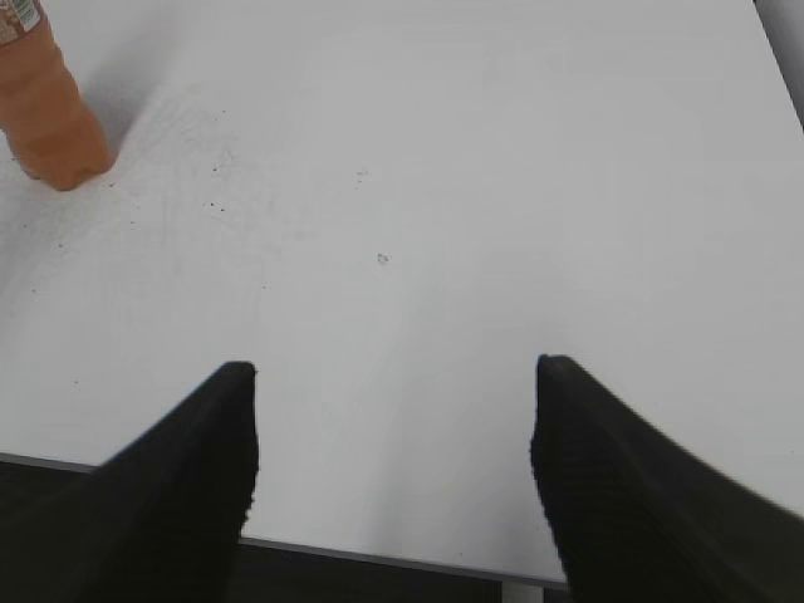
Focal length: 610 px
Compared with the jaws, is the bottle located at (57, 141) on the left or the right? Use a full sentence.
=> Horizontally, the bottle located at (57, 141) is offset from the gripper to the left.
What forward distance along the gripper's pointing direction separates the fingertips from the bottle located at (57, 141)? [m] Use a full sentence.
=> Looking down the gripper's axis, the fingertips are behind the bottle located at (57, 141) by 0.331 metres.
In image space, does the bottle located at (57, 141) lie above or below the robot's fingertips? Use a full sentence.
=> In the frame, the bottle located at (57, 141) is above the robot's fingertips.
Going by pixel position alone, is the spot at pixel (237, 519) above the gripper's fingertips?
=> No.
